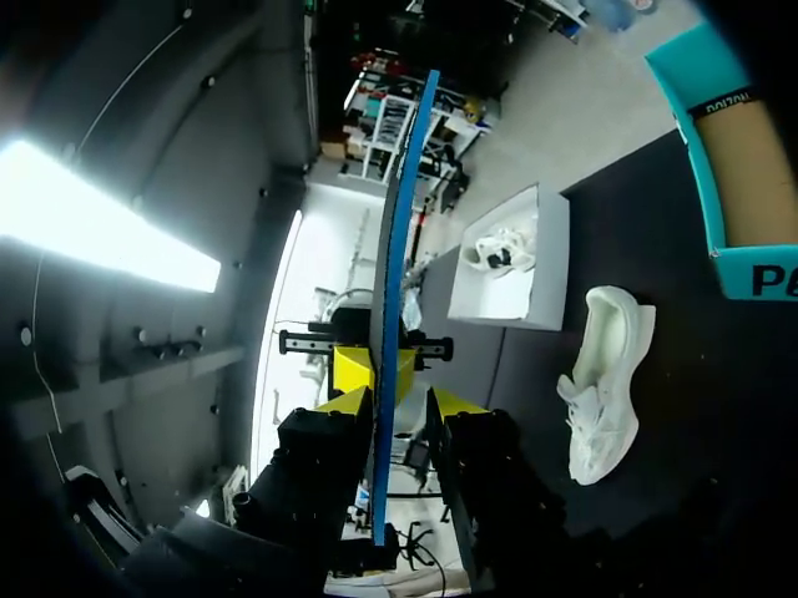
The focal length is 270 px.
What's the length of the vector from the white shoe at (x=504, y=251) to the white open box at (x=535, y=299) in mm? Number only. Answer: 212
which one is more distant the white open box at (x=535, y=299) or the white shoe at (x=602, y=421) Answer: white open box
